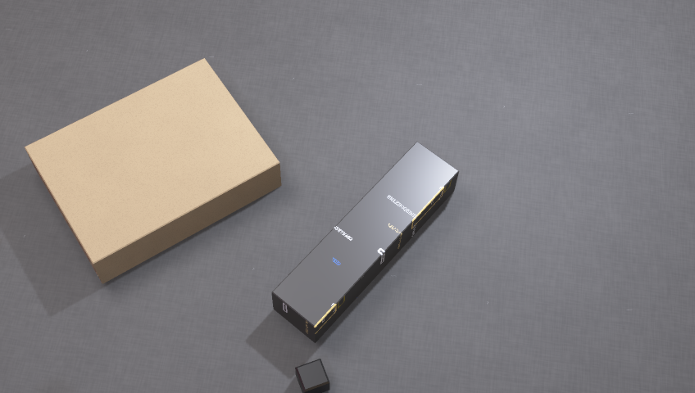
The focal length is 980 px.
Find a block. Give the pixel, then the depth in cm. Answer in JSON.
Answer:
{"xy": [312, 377], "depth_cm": 77.3}

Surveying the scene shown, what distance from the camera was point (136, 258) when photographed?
828 mm

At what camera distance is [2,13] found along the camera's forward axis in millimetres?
964

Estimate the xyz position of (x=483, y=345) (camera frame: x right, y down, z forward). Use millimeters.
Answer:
(112, 124, 812)

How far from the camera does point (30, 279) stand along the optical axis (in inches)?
32.68

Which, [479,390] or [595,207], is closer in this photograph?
[479,390]

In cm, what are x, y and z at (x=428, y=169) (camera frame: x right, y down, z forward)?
(7.0, -2.4, 84.8)

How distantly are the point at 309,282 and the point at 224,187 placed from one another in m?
0.113

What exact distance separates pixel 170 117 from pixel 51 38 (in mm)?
180

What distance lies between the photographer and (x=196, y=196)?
0.824 metres

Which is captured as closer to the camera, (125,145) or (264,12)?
(125,145)

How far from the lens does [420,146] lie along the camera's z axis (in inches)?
33.81

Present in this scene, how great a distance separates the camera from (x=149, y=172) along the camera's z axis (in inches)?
32.85

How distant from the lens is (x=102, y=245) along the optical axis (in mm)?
801

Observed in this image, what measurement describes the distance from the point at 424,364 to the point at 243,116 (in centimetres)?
26.6

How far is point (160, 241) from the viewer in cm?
82.8

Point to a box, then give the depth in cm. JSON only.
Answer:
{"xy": [364, 241], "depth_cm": 81.3}

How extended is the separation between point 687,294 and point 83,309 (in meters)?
0.511
